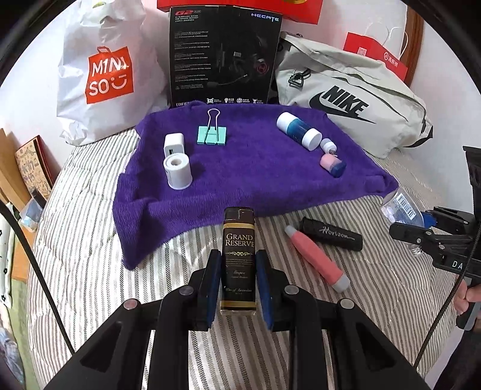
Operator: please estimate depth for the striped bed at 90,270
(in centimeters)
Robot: Somewhere near 13.8 centimeters.
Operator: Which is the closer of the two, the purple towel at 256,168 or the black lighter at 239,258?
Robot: Pretty sure it's the black lighter.
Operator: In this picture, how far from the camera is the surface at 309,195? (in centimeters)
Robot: About 18.7 centimeters from the camera.
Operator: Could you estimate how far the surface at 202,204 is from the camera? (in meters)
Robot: 0.157 meters.
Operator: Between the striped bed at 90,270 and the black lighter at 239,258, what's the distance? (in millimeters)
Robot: Straight line: 158 millimeters.
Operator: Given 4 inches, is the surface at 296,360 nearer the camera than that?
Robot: yes
